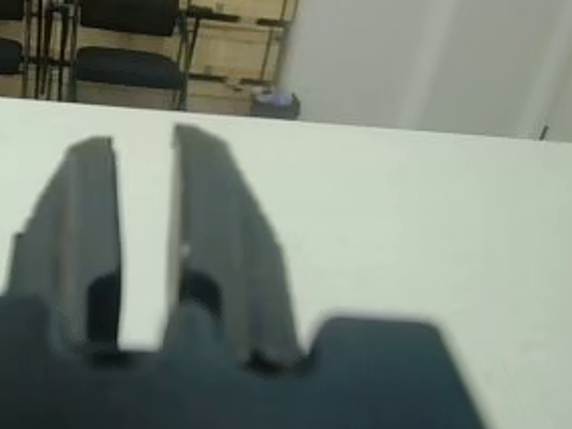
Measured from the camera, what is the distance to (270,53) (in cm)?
282.3

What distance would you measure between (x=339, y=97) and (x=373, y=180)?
234.9cm

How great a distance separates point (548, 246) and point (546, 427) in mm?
262

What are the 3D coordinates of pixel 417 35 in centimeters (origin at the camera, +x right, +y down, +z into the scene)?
(56.8, -79.8, 282.3)

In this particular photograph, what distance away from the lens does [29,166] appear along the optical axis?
0.458m

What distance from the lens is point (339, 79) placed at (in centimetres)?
287.9

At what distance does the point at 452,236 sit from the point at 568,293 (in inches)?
3.50

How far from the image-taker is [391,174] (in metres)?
0.643

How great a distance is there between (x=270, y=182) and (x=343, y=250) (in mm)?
124

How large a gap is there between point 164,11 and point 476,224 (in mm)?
2240

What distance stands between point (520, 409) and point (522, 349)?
0.063m

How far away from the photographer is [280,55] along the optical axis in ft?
9.343

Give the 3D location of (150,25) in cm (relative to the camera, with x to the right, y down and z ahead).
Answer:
(-57.7, -82.5, 250.2)

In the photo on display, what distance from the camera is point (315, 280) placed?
0.397 meters

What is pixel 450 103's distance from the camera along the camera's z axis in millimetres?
2907

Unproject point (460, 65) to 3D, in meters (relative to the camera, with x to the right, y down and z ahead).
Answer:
(0.746, -0.661, 2.856)

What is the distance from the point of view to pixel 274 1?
2749 mm

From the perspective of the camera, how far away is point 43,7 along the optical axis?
230.6 centimetres
